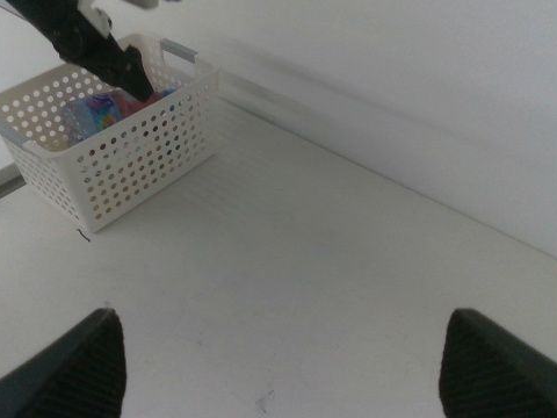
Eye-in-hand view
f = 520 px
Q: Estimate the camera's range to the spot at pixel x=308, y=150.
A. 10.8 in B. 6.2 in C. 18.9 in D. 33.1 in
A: D
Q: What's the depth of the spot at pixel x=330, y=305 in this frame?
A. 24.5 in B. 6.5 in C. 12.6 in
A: A
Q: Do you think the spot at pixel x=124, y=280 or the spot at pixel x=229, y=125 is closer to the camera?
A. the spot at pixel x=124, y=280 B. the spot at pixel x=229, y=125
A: A
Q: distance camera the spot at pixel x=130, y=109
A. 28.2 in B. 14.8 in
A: A
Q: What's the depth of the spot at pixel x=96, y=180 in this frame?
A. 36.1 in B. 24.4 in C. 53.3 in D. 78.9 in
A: B
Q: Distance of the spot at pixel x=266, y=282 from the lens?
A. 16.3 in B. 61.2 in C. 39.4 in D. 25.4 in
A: D
